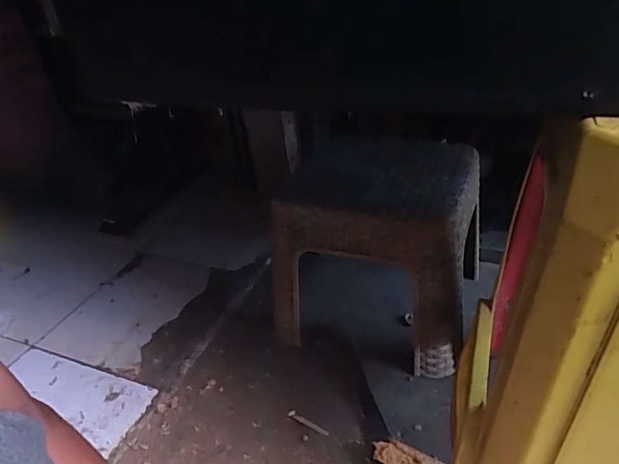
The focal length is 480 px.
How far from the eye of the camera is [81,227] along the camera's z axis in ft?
3.569

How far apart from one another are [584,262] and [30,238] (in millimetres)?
1075

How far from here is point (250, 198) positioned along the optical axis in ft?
3.793

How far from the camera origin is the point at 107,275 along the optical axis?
3.330 feet

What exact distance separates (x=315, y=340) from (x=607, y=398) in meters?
0.552

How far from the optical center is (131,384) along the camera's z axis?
0.763m

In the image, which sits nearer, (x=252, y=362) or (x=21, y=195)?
(x=252, y=362)

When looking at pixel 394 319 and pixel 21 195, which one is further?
pixel 21 195

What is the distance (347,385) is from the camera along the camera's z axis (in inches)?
28.67

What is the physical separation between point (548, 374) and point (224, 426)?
49.9cm

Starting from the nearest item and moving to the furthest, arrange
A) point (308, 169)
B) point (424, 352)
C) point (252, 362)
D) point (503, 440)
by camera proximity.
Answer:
point (503, 440)
point (424, 352)
point (252, 362)
point (308, 169)

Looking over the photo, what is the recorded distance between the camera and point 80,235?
1086 millimetres

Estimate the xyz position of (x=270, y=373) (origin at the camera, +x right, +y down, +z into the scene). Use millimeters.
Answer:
(-62, 228, 769)

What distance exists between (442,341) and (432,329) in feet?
0.081

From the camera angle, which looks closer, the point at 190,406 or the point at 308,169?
the point at 190,406

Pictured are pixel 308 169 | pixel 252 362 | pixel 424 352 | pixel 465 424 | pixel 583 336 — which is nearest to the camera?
pixel 583 336

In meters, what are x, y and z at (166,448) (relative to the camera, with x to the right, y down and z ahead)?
(-0.205, 0.310, 0.688)

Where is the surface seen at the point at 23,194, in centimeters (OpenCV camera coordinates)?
(-61.4, -8.0, 103.1)

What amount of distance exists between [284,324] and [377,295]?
0.204m

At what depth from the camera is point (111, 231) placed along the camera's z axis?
111.1cm

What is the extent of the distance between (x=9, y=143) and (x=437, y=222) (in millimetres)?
869

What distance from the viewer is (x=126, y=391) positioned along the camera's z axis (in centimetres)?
75.5

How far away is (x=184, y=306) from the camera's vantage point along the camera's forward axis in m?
0.910
